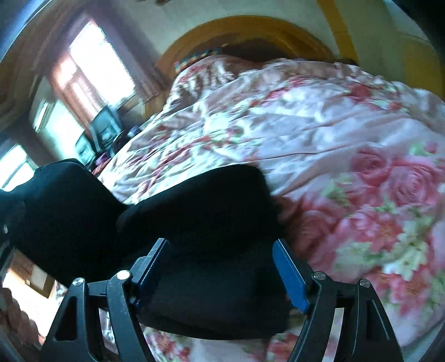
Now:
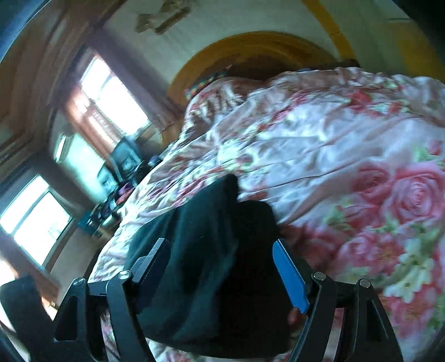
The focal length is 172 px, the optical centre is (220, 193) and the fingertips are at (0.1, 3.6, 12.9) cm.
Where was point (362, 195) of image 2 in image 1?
[360, 175]
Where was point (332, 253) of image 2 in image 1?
[332, 227]
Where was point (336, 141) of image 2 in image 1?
[334, 124]
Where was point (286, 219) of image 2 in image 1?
[280, 190]
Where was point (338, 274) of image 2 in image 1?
[338, 248]
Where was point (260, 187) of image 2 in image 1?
[252, 158]
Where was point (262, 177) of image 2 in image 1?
[254, 149]
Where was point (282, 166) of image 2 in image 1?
[276, 140]
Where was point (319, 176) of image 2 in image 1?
[315, 153]
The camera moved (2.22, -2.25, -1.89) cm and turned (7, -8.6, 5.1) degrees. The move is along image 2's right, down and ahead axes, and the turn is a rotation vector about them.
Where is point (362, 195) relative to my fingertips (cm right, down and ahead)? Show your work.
In image 1: (360, 175)
Lens distortion: too large to triangulate
Estimated depth: about 14.9 cm
Right of the camera: about 16.5 cm
Down from the camera: about 0.2 cm
From the fingertips = (right, down, depth) - fingertips = (16.5, 0.2, 14.9) - (0.1, 3.6, 12.9) = (16.4, -3.4, 2.0) cm
Would the fingertips close on that exact spot? no
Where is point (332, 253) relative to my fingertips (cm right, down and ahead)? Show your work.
In image 1: (332, 227)
Lens distortion: large, but it mostly cancels out here
Without the rotation = (332, 227) rotated by (-7, 8.6, -5.1) degrees = (382, 242)
Shift in x = 382 - 332 = 50 px
Pixels from centre = 382 - 220 = 162 px
Depth = (focal length * move right - pixels from centre * move ahead) / shift = (172 * 2.22 - 162 * (-1.89)) / 50 = (381.84 - (-306.18)) / 50 = 688.02 / 50 = 13.8 cm
Right of the camera: about 11.3 cm
Down from the camera: about 6.0 cm
From the fingertips = (right, down, depth) - fingertips = (11.3, 6.0, 13.8) - (0.1, 3.6, 12.9) = (11.2, 2.4, 0.9) cm
Would the fingertips close on that exact spot? no
